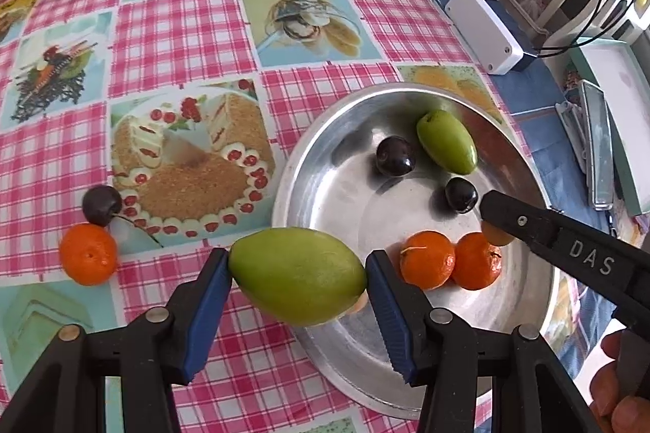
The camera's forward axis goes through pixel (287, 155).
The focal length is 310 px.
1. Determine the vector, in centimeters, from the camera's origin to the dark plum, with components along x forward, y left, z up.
(15.9, 11.4, -1.9)
